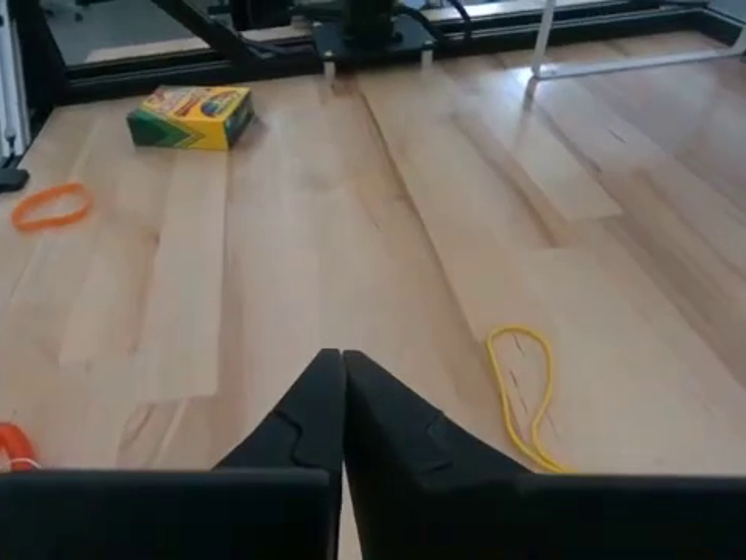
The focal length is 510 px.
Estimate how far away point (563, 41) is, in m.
0.56
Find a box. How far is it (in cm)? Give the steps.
Location: (188, 117)
Opposite edges: (128, 118), (250, 118)
Size in the image = 250 - 128 = 122 px
True size ≈ 11.1 cm
Depth = focal length × true size / size in the image = 510 × 11.1 / 122 = 46.4 cm
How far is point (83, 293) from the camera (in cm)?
32.6
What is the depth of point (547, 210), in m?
0.35
